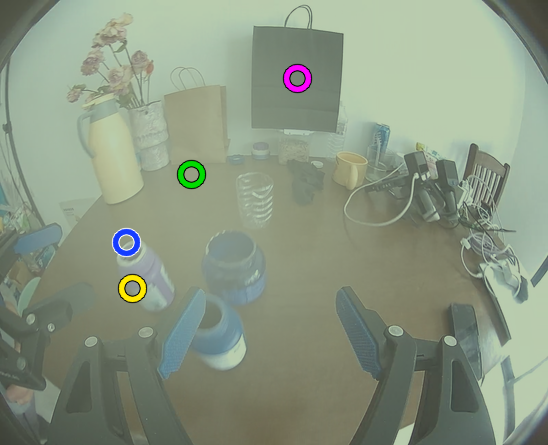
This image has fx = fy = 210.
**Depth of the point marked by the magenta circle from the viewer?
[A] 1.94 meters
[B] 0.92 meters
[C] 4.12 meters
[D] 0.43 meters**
[D] 0.43 meters

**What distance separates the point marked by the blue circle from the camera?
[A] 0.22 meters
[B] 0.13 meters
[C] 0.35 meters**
[C] 0.35 meters

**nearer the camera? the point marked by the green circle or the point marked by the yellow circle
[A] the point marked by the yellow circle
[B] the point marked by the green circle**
[A] the point marked by the yellow circle

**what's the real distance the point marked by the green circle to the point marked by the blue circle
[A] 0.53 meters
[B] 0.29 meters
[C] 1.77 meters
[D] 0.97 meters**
[B] 0.29 meters

